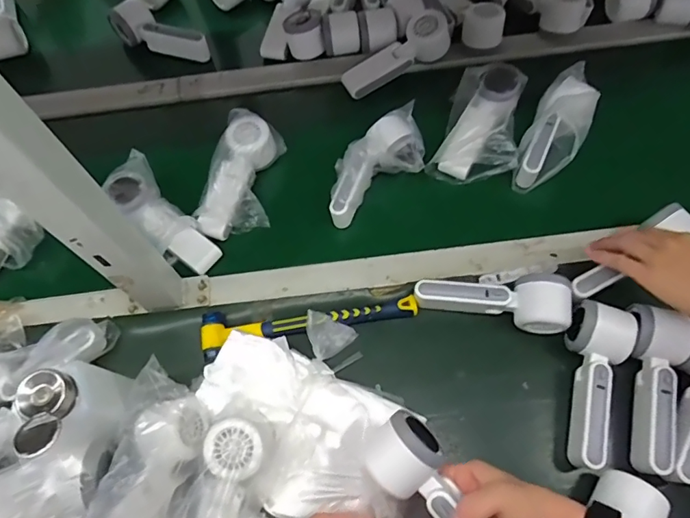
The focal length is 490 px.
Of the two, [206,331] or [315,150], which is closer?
[206,331]

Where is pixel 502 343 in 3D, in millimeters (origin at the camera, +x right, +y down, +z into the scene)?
(179, 96, 553)

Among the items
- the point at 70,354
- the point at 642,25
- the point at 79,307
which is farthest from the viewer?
the point at 642,25

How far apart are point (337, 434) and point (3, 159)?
36.3 centimetres

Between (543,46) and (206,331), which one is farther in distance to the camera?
(543,46)

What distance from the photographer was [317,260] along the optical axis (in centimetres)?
71.3

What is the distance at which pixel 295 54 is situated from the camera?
745 millimetres

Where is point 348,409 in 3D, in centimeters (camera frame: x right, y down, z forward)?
(0.4, 15.3, 49.6)

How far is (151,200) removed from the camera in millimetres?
595

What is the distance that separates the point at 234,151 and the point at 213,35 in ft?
1.860

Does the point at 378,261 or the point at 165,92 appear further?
the point at 165,92

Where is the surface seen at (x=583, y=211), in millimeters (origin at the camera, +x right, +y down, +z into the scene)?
(635, -127, 1293)

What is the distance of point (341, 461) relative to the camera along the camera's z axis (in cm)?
47.3

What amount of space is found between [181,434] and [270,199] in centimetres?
35.7

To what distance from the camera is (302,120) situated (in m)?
0.706

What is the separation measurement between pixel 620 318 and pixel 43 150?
538 mm

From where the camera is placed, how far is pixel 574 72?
2.147ft

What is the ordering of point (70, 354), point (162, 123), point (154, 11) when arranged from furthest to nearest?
point (154, 11) > point (162, 123) > point (70, 354)

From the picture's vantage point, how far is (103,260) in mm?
456

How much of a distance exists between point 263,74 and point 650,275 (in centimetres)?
58.7

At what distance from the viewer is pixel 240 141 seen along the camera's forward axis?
623 millimetres

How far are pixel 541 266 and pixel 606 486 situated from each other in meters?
0.241

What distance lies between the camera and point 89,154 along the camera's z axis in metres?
0.619
